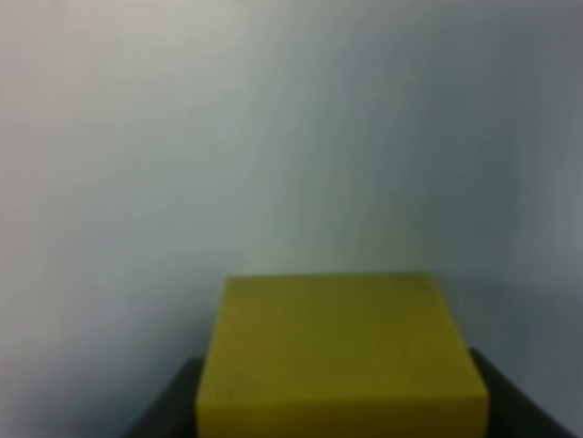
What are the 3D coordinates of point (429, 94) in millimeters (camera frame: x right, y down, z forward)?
(24, -22, 114)

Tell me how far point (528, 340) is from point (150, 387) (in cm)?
7.7

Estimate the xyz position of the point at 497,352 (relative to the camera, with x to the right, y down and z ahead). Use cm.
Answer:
(4.2, 2.7, 13.1)

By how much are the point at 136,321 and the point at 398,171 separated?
0.190 ft

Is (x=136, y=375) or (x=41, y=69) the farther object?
(x=136, y=375)

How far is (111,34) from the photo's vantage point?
0.109 meters

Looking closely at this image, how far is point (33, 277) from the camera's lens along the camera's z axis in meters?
0.122

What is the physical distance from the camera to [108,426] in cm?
13.4

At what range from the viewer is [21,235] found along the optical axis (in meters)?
0.119

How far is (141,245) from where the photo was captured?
0.395ft

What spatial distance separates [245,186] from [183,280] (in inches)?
0.87

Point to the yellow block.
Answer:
(341, 371)

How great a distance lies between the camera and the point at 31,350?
12.8 cm

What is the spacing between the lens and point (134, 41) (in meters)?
0.109

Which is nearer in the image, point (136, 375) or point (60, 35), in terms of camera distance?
point (60, 35)

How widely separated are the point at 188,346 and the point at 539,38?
0.086 meters

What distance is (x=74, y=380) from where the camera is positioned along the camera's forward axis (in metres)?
0.107
